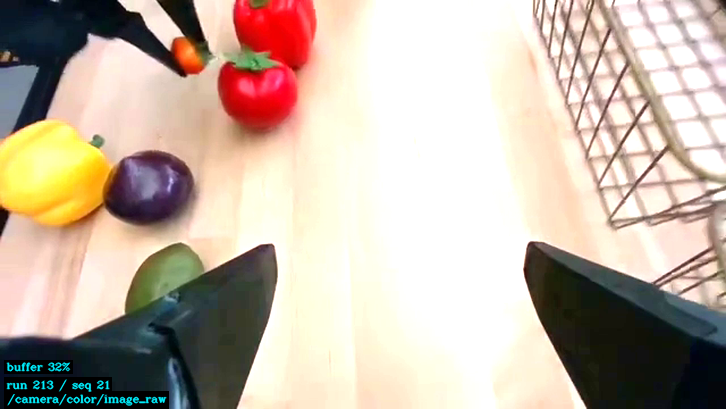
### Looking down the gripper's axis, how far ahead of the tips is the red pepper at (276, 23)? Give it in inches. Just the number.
10.8

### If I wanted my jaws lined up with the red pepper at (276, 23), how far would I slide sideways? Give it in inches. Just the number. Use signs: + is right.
-3.5

